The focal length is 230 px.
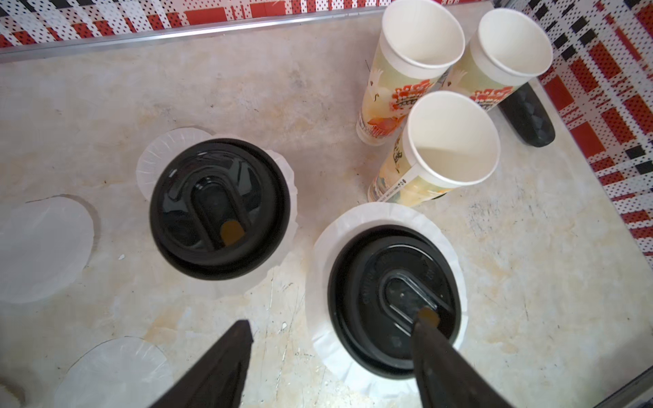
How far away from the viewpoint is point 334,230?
0.164m

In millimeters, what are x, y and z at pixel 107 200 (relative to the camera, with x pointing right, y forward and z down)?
(-299, 307, -1)

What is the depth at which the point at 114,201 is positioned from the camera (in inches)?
12.14

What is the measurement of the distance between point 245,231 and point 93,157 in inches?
13.35

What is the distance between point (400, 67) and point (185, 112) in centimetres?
32.1

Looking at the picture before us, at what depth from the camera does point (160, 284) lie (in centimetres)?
28.9

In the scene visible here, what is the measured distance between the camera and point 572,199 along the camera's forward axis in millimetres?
415

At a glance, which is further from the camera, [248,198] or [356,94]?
[356,94]

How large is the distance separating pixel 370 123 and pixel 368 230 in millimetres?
218

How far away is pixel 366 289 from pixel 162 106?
0.400m

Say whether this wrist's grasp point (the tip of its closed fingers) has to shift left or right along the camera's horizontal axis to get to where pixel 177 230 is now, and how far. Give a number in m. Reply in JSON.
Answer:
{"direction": "left", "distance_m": 0.089}

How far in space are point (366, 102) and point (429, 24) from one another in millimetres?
104

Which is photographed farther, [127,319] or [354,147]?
[354,147]

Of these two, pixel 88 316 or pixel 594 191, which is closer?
pixel 88 316

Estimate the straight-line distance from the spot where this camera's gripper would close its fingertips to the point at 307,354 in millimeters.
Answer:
239

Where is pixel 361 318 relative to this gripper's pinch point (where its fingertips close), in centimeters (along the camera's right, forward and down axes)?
(1.8, 3.9, 1.3)

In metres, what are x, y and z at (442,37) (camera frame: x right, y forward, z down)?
(0.123, 0.252, -0.169)

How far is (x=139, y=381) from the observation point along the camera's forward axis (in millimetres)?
260

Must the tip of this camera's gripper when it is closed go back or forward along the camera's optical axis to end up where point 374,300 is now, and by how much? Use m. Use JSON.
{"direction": "forward", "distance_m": 0.044}

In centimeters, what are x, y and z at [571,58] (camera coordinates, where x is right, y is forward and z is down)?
(51.7, 49.0, -28.7)

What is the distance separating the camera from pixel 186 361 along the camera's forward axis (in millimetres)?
272

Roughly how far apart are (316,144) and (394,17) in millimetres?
186

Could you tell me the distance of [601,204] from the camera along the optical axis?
1.384ft

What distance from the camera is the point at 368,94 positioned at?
0.305 meters

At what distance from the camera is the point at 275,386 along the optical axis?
0.914ft

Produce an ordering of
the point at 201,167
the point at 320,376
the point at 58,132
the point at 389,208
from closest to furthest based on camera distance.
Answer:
the point at 201,167
the point at 389,208
the point at 320,376
the point at 58,132

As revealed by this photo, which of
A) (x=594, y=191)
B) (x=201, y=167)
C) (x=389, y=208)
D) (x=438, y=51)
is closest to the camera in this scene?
(x=201, y=167)
